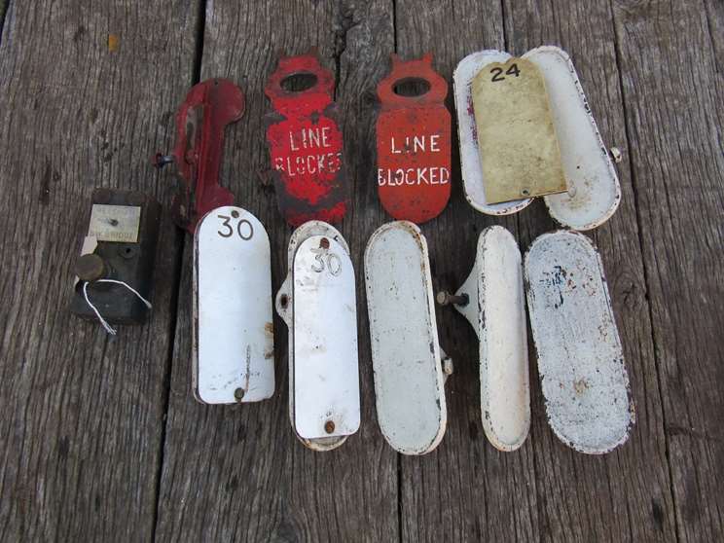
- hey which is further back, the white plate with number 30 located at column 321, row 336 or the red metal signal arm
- the red metal signal arm
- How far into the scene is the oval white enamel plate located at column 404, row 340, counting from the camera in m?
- approximately 0.853 m
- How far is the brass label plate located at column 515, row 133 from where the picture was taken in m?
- approximately 0.931 m
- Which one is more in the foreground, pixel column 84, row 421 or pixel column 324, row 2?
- pixel column 84, row 421
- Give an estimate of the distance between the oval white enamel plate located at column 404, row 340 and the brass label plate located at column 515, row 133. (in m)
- approximately 0.316 m
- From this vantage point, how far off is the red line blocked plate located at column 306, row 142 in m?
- approximately 0.956 m
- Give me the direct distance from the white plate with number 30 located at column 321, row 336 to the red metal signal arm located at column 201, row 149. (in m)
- approximately 0.328 m
